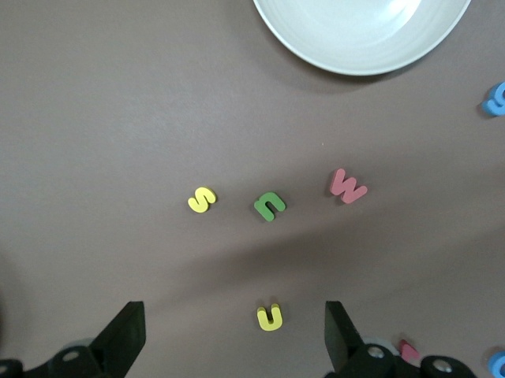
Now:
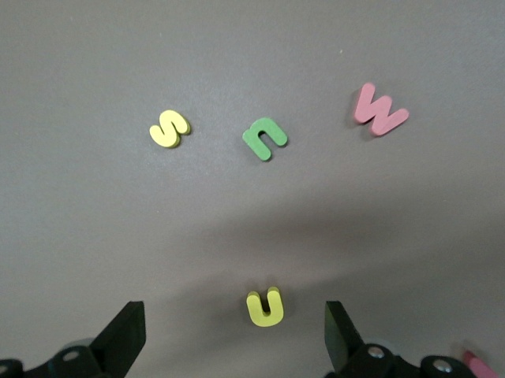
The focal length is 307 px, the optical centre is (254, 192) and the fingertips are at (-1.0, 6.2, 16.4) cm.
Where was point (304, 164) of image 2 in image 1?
[297, 223]
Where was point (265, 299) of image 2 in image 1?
[269, 312]
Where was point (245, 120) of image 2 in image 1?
[256, 193]
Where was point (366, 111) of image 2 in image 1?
[339, 187]
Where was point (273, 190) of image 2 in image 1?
[275, 240]
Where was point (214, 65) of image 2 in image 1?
[234, 156]
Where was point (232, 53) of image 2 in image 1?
[247, 147]
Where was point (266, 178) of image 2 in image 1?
[269, 232]
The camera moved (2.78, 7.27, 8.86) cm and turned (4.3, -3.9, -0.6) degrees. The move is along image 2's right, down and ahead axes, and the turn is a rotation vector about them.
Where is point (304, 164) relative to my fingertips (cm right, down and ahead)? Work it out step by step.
Same point in image 1: (297, 223)
Lens distortion: small
Corrected for the turn = (297, 223) rotated by (-4.3, 3.9, 0.6) degrees = (319, 248)
Disparity in y = 248 − 164 = 84 px
Pixels from centre = 248 − 192 = 56 px
Depth = (focal length × move down − pixels from centre × move ahead) / disparity = (307 × 7.27 − 56 × 8.86) / 84 = (2231.89 − 496.16) / 84 = 1735.73 / 84 = 20.7 cm
Right of the camera = (x − centre x) × depth / focal length = (304 − 254) × 20.7 / 307 = 3.4 cm
Down from the camera = (y − centre y) × depth / focal length = (164 − 192) × 20.7 / 307 = -1.9 cm
Offset = (right, down, depth) − fingertips = (3.4, -1.9, 20.7) − (-1.0, 6.2, 16.4) = (4.4, -8.1, 4.3) cm
Would the fingertips close on that exact spot? no
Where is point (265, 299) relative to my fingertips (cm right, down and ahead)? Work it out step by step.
Same point in image 1: (269, 312)
Lens distortion: small
Corrected for the turn = (269, 312) rotated by (-4.3, 3.9, 0.6) degrees = (289, 340)
Disparity in y = 340 − 299 = 41 px
Pixels from centre = 340 − 192 = 148 px
Depth = (focal length × move down − pixels from centre × move ahead) / disparity = (307 × 7.27 − 148 × 8.86) / 41 = (2231.89 − 1311.28) / 41 = 920.61 / 41 = 22.5 cm
Right of the camera = (x − centre x) × depth / focal length = (265 − 254) × 22.5 / 307 = 0.8 cm
Down from the camera = (y − centre y) × depth / focal length = (299 − 192) × 22.5 / 307 = 7.8 cm
Offset = (right, down, depth) − fingertips = (0.8, 7.8, 22.5) − (-1.0, 6.2, 16.4) = (1.8, 1.6, 6.1) cm
Would the fingertips close on that exact spot? no
